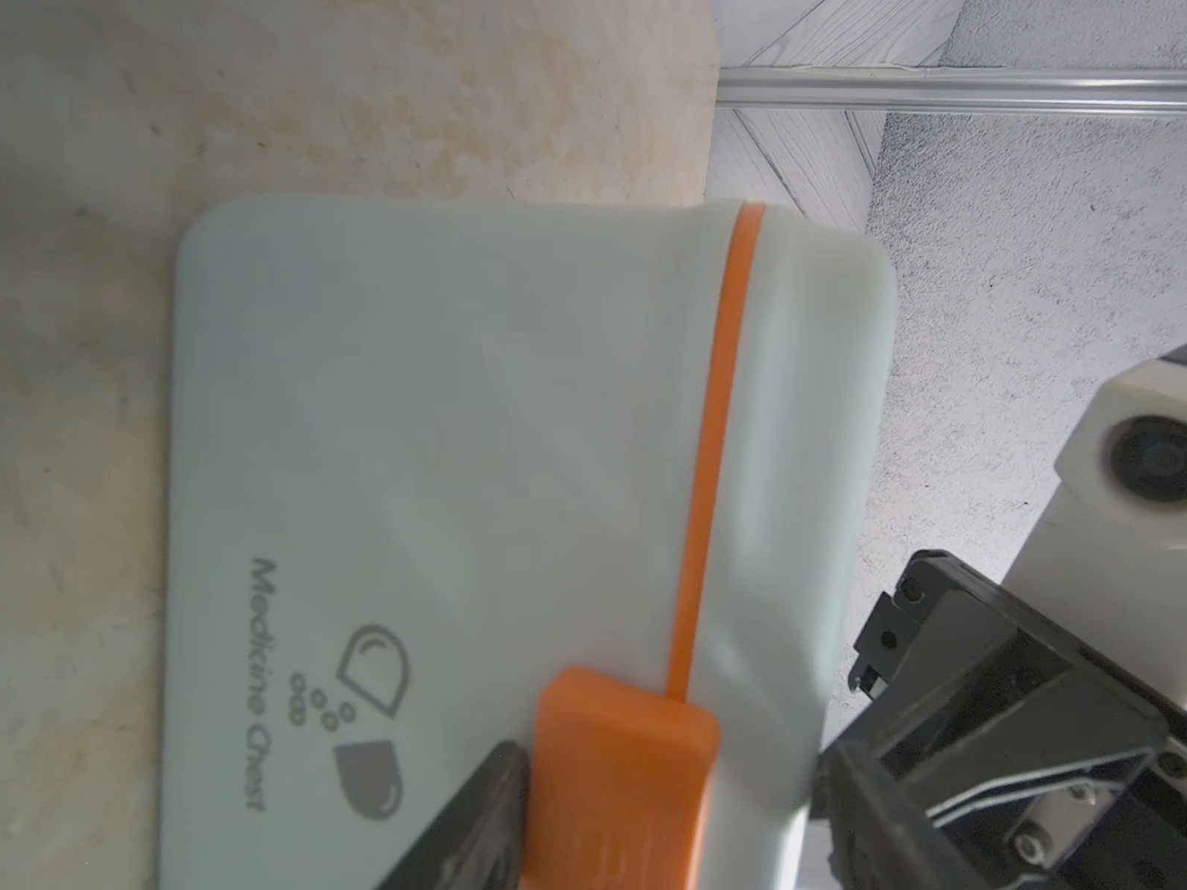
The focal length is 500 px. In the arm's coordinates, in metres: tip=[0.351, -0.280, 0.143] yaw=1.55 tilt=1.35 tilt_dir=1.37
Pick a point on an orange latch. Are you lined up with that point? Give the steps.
Orange latch: pixel (624, 776)
Going straight down, the gripper lands at: (320, 660)
Error right in the picture ≈ -0.013 m (as if seen from straight overhead; perspective puts the point's pixel right of the landing spot)
Error up in the picture ≈ 0.015 m (as if seen from straight overhead; perspective puts the point's pixel below the landing spot)
Picture right, in the arm's axes = (cos(yaw), sin(yaw)) = (cos(1.55), sin(1.55)) = (0.021, 1.000)
Picture up, in the arm's axes = (-sin(yaw), cos(yaw)) = (-1.000, 0.021)
Move = error right × picture right + error up × picture up = -0.013 × (0.021, 1.000) + 0.015 × (-1.000, 0.021) = (-0.015, -0.013) m
Target = tip + move = (0.351, -0.280) + (-0.015, -0.013) = (0.336, -0.293) m
Length of the move = √((-0.015)² + (-0.013)²) = 0.01985 m
Lined up (within 0.02 m)? 0.01985 < 0.02, so yes
